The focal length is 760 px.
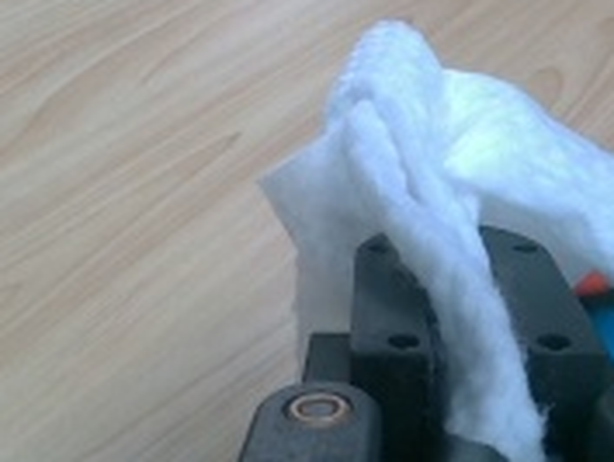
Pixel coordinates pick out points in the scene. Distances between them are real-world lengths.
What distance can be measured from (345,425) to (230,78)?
0.25 metres

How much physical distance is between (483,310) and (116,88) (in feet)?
0.80

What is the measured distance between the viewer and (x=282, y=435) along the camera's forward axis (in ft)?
0.22

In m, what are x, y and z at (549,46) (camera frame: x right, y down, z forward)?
(0.102, -0.077, 0.311)

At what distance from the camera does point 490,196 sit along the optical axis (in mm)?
101

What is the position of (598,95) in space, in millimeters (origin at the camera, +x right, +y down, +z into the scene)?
(116, -54, 292)

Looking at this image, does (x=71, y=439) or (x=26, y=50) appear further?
(x=26, y=50)

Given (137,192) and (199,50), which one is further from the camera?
(199,50)

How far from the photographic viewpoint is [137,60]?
308mm

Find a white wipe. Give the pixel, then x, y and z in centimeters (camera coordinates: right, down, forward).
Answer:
[473, 182], at (2.3, -0.7, 10.1)

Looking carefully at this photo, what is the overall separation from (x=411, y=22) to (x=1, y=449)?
22.6 centimetres

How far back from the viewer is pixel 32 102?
295 mm

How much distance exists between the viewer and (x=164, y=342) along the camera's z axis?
0.23 metres

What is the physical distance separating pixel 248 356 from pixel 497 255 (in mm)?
142

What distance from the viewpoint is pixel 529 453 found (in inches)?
2.91

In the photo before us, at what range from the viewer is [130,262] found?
248mm

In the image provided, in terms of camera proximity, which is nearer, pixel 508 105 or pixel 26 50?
pixel 508 105

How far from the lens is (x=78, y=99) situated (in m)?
0.29
